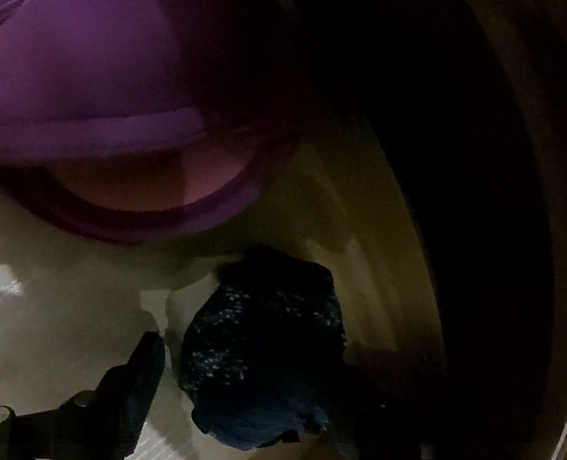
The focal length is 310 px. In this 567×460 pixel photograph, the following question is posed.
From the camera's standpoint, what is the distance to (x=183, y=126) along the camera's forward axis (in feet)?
0.252

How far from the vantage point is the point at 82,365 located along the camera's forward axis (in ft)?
0.317

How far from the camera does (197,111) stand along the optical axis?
79mm

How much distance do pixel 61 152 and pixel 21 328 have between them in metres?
0.077

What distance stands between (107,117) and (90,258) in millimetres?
69

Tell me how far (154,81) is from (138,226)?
52 millimetres

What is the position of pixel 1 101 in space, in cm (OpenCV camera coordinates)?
(-6.4, -3.3, 4.6)

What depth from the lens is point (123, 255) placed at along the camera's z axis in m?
0.116

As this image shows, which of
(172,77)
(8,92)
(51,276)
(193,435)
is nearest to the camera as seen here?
(8,92)

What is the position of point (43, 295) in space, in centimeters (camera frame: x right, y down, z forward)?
(-9.1, 2.4, 9.1)

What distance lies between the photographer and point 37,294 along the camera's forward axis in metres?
0.089

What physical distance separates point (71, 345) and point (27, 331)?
0.019 meters

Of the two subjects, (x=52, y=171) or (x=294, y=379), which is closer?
(x=52, y=171)

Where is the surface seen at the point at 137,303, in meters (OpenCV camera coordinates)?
(-0.061, 0.031, 0.118)

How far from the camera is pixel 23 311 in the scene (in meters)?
0.084

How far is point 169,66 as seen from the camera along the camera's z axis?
68 mm

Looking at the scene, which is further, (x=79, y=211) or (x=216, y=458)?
(x=216, y=458)

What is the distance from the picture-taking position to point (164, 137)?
0.243ft

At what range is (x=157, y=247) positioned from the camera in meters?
0.125

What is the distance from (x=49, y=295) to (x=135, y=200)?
2.11 inches

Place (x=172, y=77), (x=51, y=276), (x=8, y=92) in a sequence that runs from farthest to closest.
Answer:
(x=51, y=276)
(x=172, y=77)
(x=8, y=92)

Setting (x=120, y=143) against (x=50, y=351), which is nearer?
(x=120, y=143)
